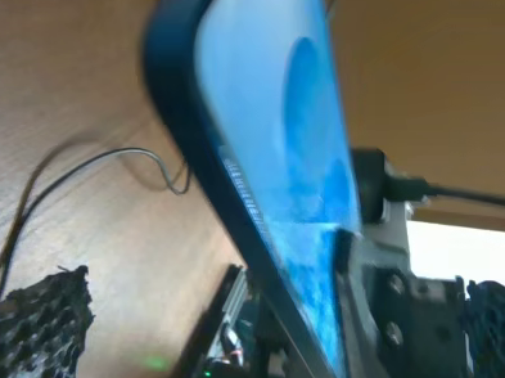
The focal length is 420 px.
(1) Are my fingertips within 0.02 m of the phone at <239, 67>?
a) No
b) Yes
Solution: a
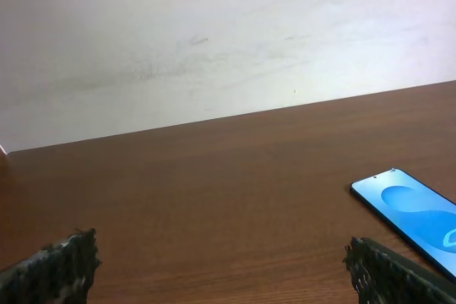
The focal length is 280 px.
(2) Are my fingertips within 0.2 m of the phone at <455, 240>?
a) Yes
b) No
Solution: b
